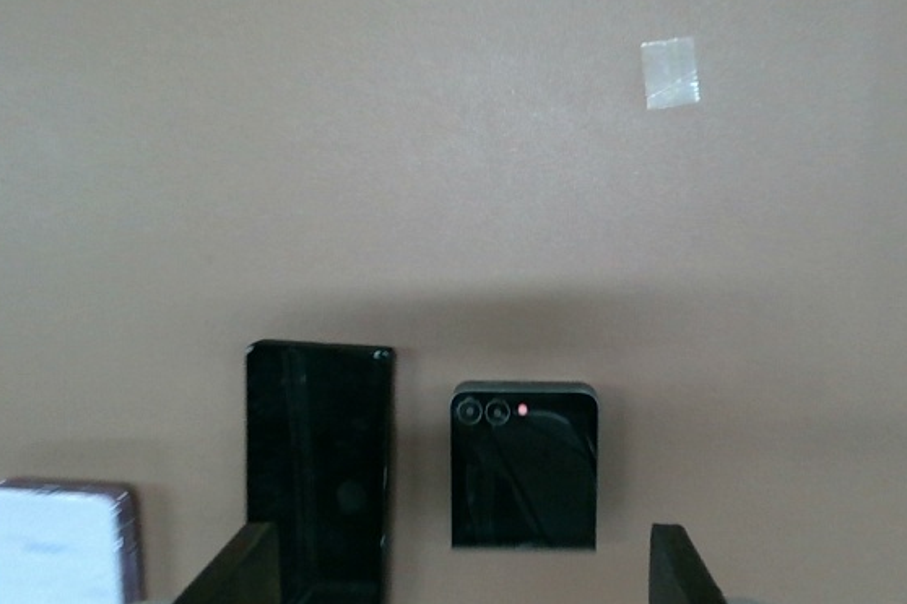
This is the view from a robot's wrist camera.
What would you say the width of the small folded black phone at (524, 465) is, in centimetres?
6.9 centimetres
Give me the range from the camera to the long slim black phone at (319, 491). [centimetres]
31.3 centimetres
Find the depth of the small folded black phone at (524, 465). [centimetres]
29.9 centimetres
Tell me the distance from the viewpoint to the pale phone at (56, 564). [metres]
0.315 metres
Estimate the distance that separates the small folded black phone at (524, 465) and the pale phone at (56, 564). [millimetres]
243 millimetres
